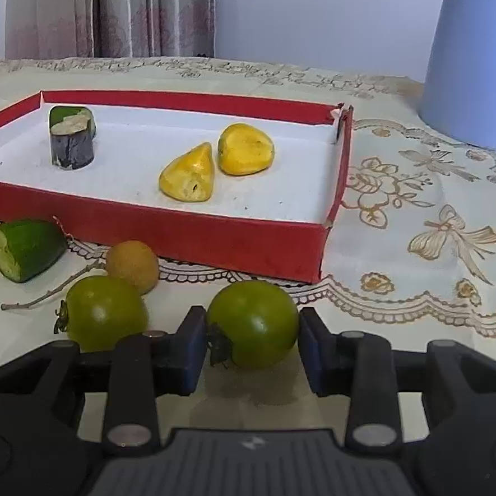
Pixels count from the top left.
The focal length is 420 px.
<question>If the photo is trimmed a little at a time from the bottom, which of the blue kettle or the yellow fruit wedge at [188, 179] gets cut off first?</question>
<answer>the yellow fruit wedge</answer>
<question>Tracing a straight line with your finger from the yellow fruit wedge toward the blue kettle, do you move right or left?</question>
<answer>right</answer>
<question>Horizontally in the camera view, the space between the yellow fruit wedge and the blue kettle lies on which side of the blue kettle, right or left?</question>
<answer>left</answer>
